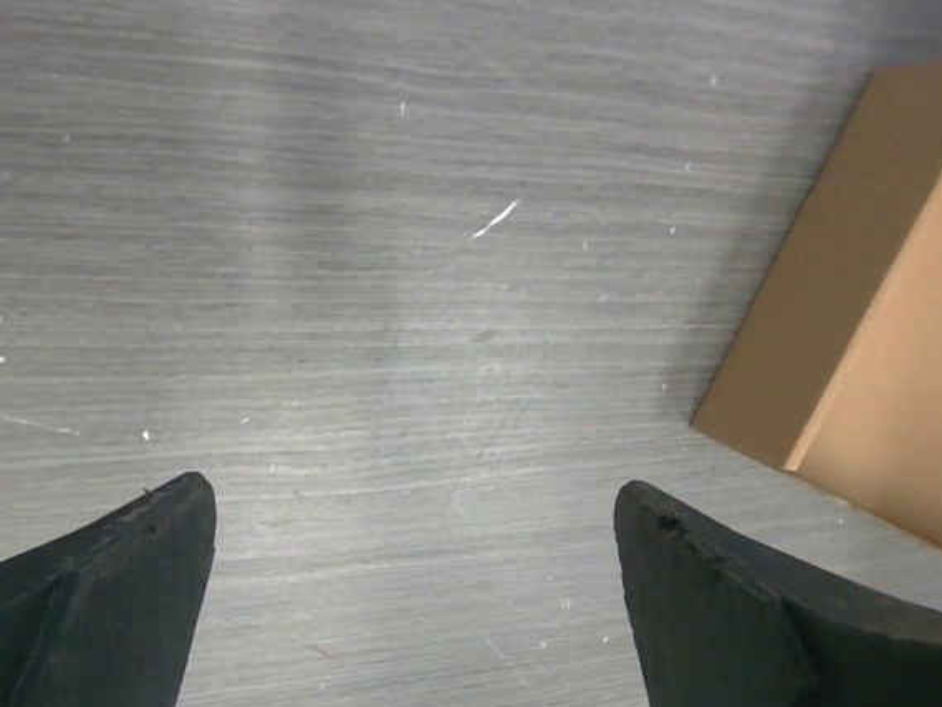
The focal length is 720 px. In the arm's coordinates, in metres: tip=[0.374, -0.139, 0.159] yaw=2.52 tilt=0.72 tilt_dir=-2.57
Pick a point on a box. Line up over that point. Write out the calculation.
Box: pixel (913, 384)
Where the gripper would land: (307, 373)
Error right in the picture ≈ 0.320 m
Error up in the picture ≈ -0.023 m
Picture right, in the arm's axes = (cos(yaw), sin(yaw)) = (cos(2.52), sin(2.52)) = (-0.813, 0.582)
Picture up, in the arm's axes = (-sin(yaw), cos(yaw)) = (-0.582, -0.813)
Move = error right × picture right + error up × picture up = 0.320 × (-0.813, 0.582) + (-0.023) × (-0.582, -0.813) = (-0.247, 0.205) m
New position = tip + move = (0.374, -0.139) + (-0.247, 0.205) = (0.127, 0.066) m
Distance to move = √((-0.247)² + 0.205²) = 0.321 m
Lined up already (within 0.02 m)? 0.321 ≥ 0.02, so no
